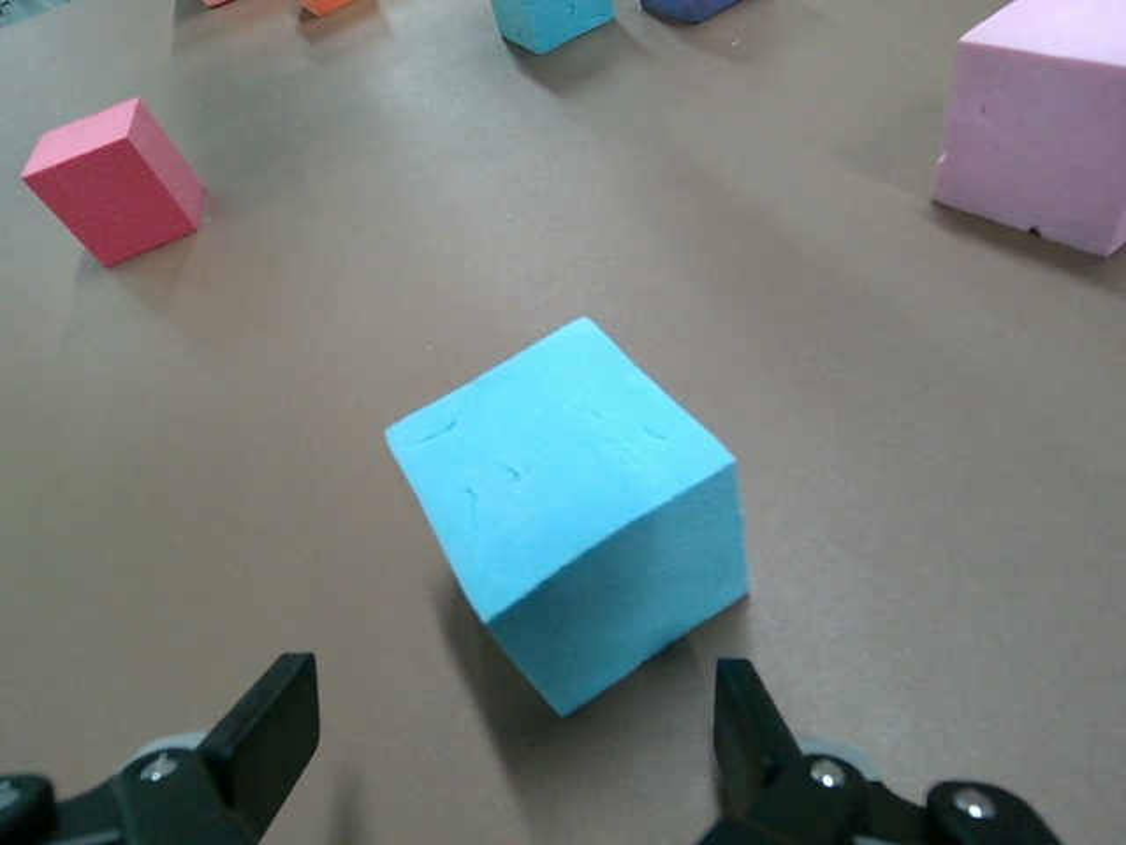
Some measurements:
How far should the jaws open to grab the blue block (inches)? about 2.4 inches
